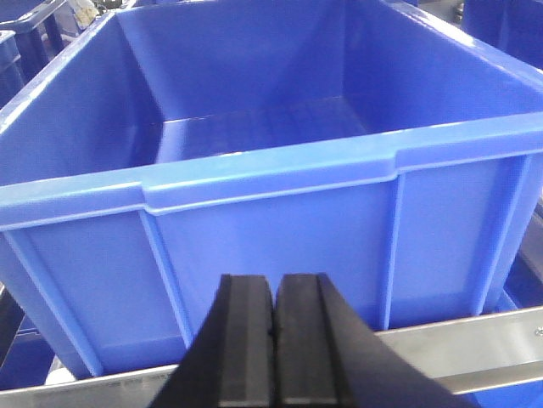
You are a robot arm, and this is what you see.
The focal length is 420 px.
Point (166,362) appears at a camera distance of 29.8 cm.
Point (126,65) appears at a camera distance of 56.3 cm.
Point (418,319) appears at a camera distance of 30.7 cm.
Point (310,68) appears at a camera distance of 62.9 cm.
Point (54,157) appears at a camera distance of 33.1 cm.
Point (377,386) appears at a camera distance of 6.8 cm.
